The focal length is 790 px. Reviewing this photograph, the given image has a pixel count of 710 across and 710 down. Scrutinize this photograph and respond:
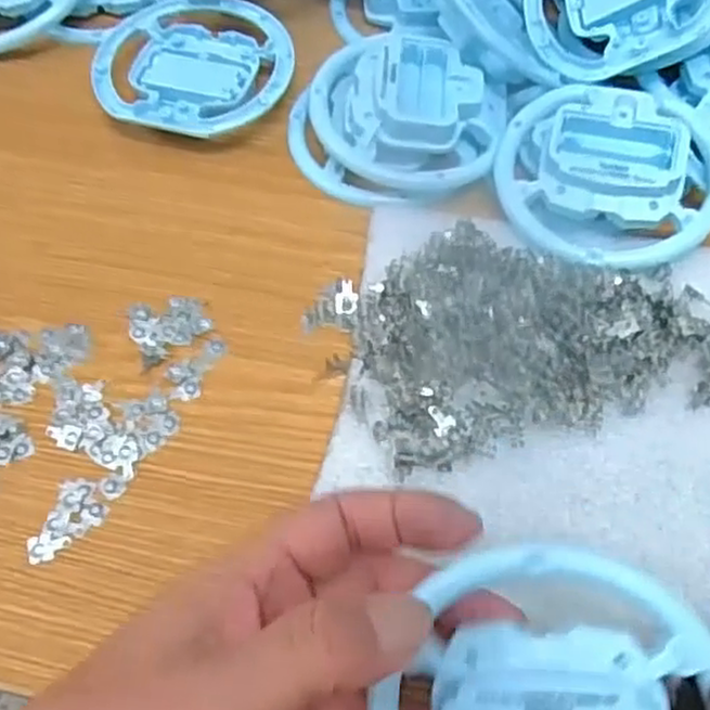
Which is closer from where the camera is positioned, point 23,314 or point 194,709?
point 194,709

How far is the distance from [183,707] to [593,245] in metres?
0.264

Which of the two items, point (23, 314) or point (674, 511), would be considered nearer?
point (674, 511)

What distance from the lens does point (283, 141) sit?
16.54 inches

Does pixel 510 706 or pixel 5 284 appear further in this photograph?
pixel 5 284

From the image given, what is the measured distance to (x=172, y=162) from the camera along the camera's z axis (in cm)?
41.9

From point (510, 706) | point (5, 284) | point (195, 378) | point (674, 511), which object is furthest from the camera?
point (5, 284)

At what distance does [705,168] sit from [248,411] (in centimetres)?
24.2

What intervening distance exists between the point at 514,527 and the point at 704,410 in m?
0.098

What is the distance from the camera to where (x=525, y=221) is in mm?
370

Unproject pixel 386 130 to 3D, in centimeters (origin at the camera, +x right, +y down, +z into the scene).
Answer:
(1.5, -11.0, 38.6)

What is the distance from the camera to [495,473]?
315 mm

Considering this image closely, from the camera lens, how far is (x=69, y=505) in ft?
1.055

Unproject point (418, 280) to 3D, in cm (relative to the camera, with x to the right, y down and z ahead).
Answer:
(2.8, -3.3, 35.2)

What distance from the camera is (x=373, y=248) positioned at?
37.4 cm

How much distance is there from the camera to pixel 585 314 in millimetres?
344

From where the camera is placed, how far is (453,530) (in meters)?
0.249

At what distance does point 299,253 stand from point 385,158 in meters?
0.062

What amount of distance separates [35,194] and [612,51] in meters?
0.308

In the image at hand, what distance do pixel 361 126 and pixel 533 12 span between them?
12.0 cm

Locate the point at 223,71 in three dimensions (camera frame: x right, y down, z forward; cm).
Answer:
(-7.2, -15.5, 43.1)

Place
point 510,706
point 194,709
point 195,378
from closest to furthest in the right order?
point 194,709
point 510,706
point 195,378

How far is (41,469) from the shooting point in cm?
33.0
